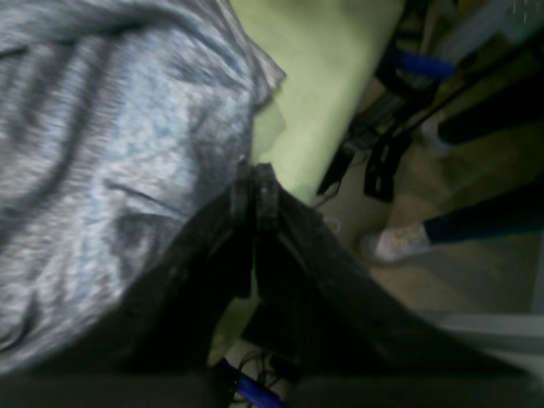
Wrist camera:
line length the blue handle at (421,64) to the spot at pixel (506,281) (centimetres) = 133.5
point-to-point distance the spot at pixel (96,149)–the spot at pixel (243,198) (centimetres) = 10.3
Euclidean the spot at pixel (461,165)–the spot at pixel (208,98) (centimetres) = 153.6
Euclidean distance the spot at pixel (318,86) to the spot at pixel (385,46) (centimetres) = 10.4
distance camera to the spot at pixel (208,98) (centimetres) = 15.5
camera depth of the blue handle at (421,64) (centimetres) = 38.1
camera range to the spot at pixel (461,165) (centimetres) = 141.2
